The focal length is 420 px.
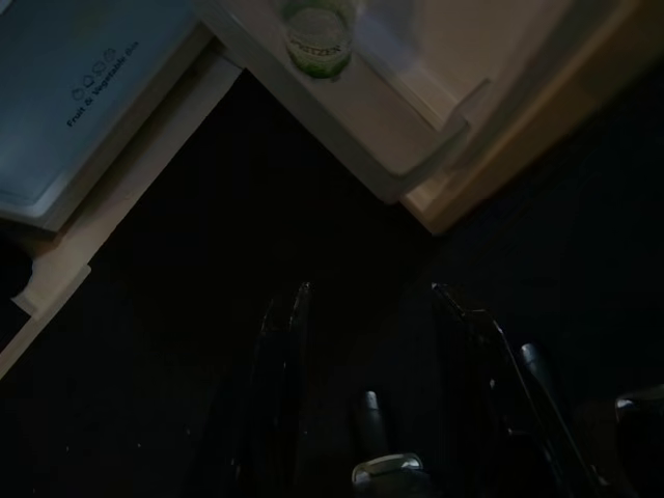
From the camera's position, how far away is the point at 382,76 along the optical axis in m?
0.351

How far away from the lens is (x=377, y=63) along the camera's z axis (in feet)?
1.162

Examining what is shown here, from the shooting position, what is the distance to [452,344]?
3.21 inches

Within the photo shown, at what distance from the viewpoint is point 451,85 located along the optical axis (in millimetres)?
352

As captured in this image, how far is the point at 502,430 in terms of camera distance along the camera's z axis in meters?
0.068

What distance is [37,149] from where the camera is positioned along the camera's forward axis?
0.478m

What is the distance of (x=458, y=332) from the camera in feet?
0.267

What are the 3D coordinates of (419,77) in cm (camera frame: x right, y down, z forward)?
(7.1, -14.4, 35.6)

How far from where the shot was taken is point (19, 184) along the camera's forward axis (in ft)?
1.549

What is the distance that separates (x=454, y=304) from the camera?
0.283 feet
